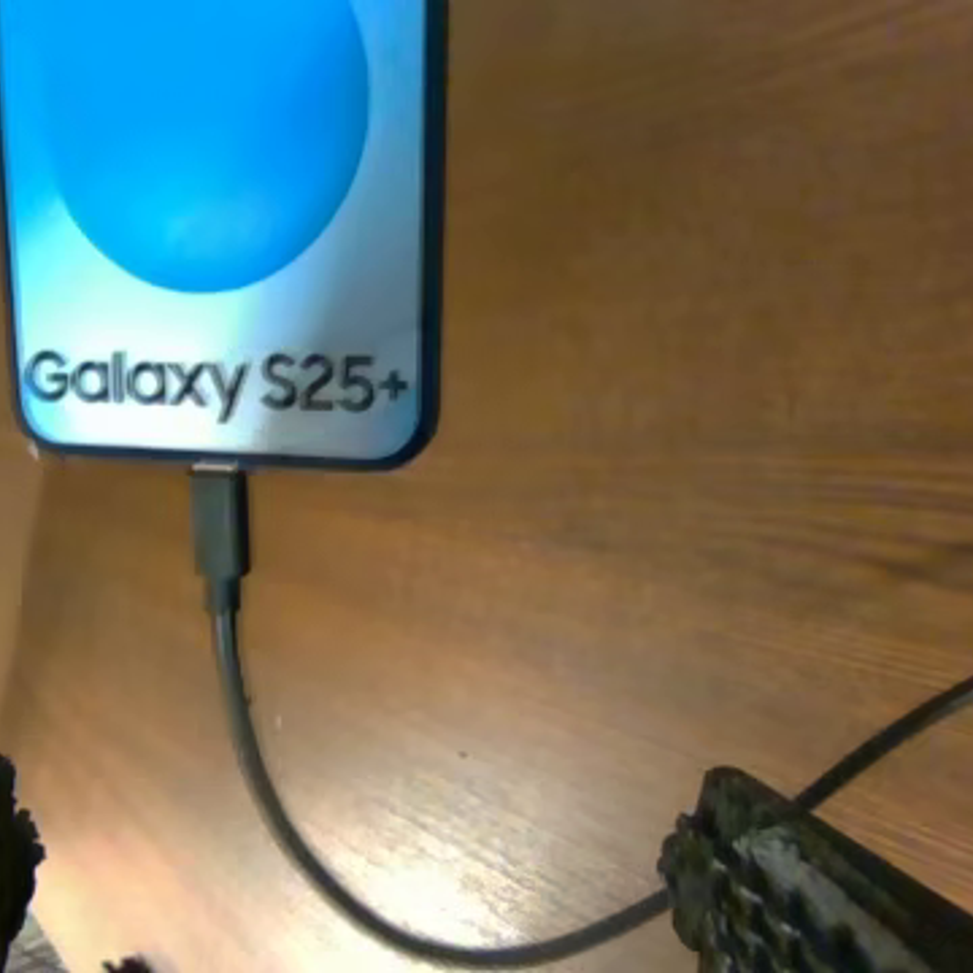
With respect to the fingers, the phone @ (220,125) is located on the left.
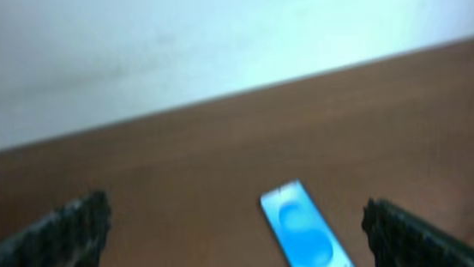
With respect to the fingers, the phone is located on the right.
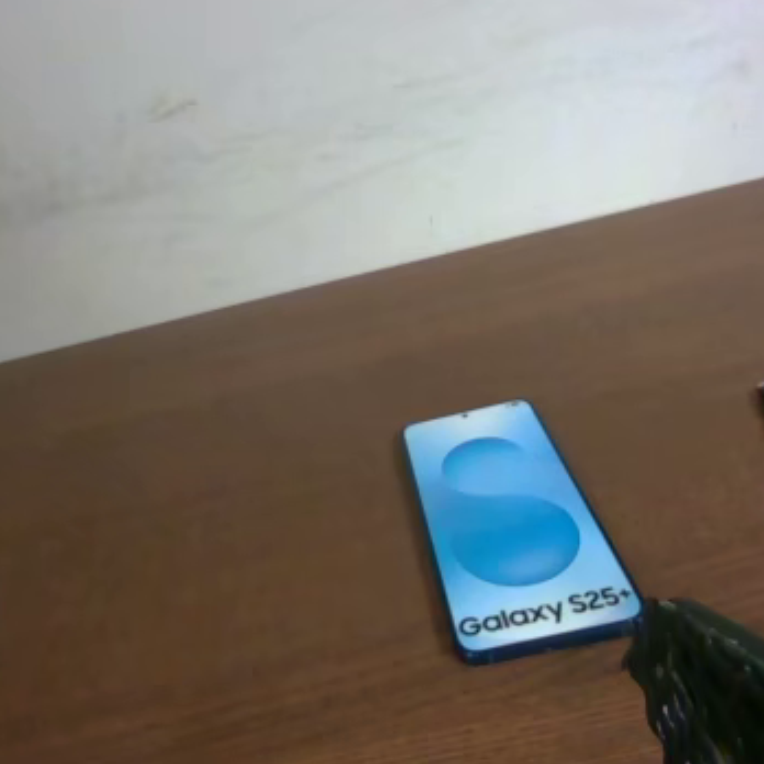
With respect to the fingers, the phone is located on the right.
